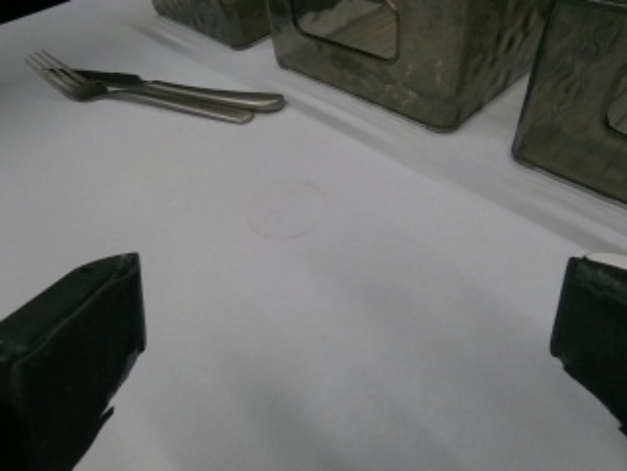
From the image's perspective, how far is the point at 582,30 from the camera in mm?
159

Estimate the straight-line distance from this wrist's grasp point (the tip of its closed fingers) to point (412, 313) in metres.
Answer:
0.061

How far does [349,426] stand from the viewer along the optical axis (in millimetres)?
136

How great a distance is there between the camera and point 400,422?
135 mm

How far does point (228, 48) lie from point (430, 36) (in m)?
0.191

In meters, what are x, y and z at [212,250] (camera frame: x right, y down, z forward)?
(-0.047, 0.007, 0.196)

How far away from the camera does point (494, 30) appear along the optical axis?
0.692 feet

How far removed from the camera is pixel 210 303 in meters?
0.176

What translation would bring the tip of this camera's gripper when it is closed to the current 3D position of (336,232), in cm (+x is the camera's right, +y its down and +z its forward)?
(0.4, -0.8, 8.0)

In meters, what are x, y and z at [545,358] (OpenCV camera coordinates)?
(0.077, 0.041, 0.142)

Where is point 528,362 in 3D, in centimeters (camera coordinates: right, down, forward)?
(7.1, 4.2, 14.2)

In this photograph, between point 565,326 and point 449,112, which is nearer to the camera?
point 565,326

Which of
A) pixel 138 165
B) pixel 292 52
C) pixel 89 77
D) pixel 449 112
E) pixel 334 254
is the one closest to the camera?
pixel 334 254

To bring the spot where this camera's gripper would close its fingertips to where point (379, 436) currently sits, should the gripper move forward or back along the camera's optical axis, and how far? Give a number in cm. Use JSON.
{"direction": "forward", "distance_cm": 2.1}

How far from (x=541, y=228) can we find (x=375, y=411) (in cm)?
10.3

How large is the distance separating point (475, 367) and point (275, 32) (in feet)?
0.800

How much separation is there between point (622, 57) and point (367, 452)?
0.534 feet

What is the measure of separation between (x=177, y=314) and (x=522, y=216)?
15.1cm

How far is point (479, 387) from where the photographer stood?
0.139 meters

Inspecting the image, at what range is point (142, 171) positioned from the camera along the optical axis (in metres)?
0.244

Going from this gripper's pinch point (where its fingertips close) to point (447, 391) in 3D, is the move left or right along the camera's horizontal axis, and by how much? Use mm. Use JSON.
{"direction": "right", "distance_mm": 38}

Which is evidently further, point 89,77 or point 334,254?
point 89,77

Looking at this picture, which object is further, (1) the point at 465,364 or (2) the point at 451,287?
(2) the point at 451,287

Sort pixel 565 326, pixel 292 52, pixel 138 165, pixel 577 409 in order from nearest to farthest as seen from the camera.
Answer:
pixel 565 326, pixel 577 409, pixel 138 165, pixel 292 52

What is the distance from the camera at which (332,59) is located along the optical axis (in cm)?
26.0

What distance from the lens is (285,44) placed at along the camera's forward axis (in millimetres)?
286

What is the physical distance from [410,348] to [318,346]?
3.3 centimetres
